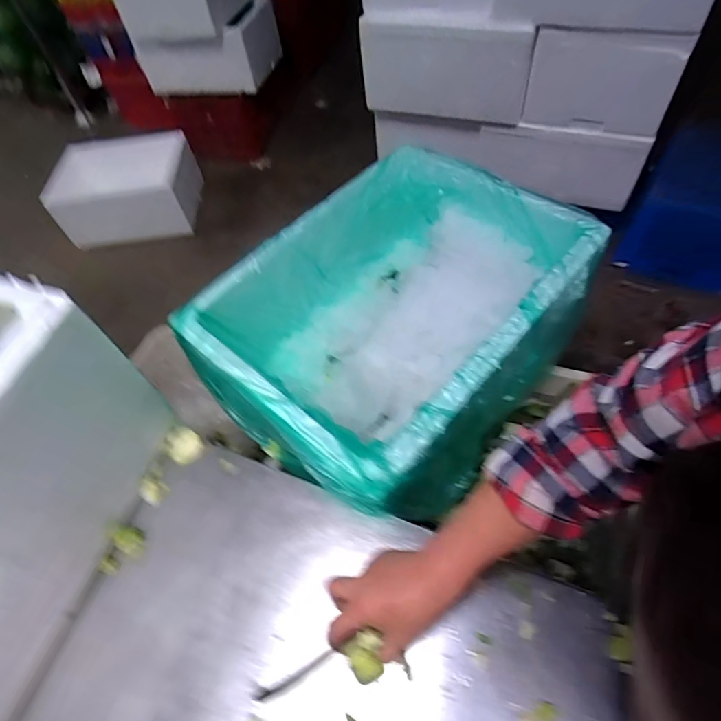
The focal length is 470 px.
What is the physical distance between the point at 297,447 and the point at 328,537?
0.369ft

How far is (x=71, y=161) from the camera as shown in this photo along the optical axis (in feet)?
6.720

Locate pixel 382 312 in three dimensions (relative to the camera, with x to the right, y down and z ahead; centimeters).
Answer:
(3.9, -8.6, 83.7)

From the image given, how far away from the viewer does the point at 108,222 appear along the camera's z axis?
2147 mm

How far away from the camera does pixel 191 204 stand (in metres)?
2.009

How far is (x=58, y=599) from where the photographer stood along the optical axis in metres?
0.522

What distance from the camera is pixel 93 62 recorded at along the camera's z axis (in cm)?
219.7

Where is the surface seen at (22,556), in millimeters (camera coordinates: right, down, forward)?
(-360, 209, 501)

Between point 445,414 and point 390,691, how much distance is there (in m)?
0.294

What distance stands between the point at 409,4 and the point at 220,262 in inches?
46.02

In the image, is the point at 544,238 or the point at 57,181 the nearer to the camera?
the point at 544,238

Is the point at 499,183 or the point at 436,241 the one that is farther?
the point at 436,241

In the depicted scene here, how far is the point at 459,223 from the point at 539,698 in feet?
2.396

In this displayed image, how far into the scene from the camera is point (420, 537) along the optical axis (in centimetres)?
54.7

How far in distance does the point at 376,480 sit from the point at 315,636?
0.174 m

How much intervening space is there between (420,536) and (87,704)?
0.390 m

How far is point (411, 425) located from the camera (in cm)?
56.2

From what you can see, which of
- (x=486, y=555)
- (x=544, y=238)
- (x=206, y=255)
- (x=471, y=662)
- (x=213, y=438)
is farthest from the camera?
(x=206, y=255)

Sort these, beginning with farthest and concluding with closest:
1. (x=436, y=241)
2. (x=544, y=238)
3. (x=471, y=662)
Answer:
(x=436, y=241), (x=544, y=238), (x=471, y=662)

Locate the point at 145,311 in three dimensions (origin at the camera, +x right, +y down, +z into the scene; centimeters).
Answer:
(-91.6, -21.2, 201.1)

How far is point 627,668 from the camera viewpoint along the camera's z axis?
44.9cm

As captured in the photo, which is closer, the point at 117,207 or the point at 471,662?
the point at 471,662

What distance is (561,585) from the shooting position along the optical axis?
1.627ft
